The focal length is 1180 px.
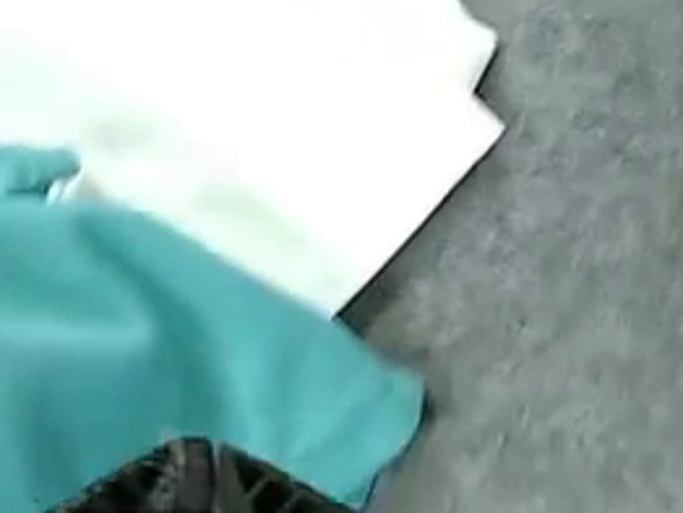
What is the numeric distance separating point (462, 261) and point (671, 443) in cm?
6.7

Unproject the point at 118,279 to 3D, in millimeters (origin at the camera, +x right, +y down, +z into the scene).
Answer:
(-44, 5, 232)

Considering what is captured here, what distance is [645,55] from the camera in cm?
30.2

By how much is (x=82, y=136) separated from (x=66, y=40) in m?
0.02

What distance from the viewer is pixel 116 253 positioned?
234 millimetres

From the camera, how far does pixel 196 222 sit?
0.28 meters

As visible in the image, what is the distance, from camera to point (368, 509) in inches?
11.58

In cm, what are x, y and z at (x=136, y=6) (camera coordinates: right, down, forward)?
(-5.0, -6.1, 28.9)

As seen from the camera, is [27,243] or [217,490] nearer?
[217,490]

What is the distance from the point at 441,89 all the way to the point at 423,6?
23 millimetres

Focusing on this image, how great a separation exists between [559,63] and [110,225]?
0.13 meters

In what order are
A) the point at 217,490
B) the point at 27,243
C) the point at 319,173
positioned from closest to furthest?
the point at 217,490, the point at 27,243, the point at 319,173

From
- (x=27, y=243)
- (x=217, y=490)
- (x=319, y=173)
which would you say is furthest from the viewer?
(x=319, y=173)

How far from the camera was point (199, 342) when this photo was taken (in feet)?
0.80

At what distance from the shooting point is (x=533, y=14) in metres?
0.30

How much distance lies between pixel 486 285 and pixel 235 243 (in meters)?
0.06

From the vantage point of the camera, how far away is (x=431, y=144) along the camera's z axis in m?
0.29

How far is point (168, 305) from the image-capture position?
0.787ft

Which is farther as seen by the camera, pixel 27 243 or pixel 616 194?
pixel 616 194

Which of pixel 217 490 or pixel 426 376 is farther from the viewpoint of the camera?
pixel 426 376

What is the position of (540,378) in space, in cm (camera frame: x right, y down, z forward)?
(4.9, 3.0, 29.6)

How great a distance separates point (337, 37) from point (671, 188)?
90 millimetres

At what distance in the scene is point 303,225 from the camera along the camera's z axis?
0.936 feet
